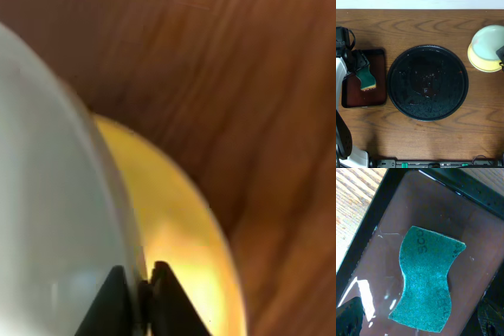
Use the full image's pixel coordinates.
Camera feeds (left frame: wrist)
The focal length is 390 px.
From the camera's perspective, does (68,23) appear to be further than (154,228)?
Yes

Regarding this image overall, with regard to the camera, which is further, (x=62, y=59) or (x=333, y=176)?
(x=62, y=59)

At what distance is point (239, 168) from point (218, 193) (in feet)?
0.047

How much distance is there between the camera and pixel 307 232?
0.538ft

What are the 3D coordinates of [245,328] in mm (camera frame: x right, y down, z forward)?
(31, 65, 162)

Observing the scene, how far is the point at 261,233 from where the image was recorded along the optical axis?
16.8 cm

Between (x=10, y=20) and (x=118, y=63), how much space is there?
2.98 inches

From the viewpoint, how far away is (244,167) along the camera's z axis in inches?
6.77

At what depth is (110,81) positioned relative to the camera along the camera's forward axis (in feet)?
0.628

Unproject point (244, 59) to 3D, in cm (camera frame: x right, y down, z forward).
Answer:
(3.4, -4.9, 17.6)

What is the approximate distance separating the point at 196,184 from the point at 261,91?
50 mm

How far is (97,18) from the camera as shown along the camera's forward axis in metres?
0.197

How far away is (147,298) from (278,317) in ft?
0.327

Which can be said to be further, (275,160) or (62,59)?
(62,59)

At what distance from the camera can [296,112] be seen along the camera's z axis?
169mm

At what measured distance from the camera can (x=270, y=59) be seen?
17.4 centimetres

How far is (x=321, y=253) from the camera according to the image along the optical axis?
16.2cm
